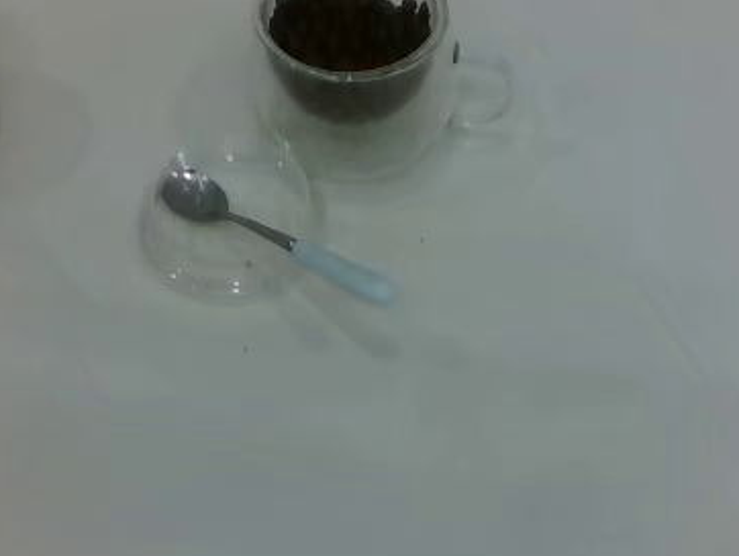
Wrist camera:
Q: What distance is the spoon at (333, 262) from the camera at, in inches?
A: ~22 inches
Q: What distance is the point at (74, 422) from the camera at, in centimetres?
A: ~52 centimetres
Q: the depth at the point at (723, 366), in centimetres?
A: ~54 centimetres
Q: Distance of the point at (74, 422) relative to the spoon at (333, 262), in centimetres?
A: ~14 centimetres
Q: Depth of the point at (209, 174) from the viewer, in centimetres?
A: ~59 centimetres
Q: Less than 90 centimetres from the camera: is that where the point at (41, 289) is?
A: yes
